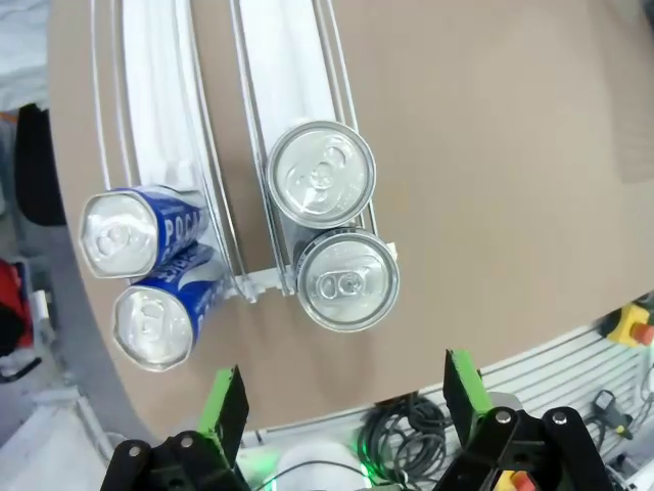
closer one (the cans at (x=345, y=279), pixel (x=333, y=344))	The cans at (x=345, y=279).
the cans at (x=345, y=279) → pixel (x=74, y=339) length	147 cm.
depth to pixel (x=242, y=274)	33 cm.
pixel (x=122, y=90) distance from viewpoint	29 cm.
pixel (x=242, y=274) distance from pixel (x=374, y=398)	19 cm.
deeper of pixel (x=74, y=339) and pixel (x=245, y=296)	Pixel (x=74, y=339).
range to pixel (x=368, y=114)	32 cm.
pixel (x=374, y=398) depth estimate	37 cm.
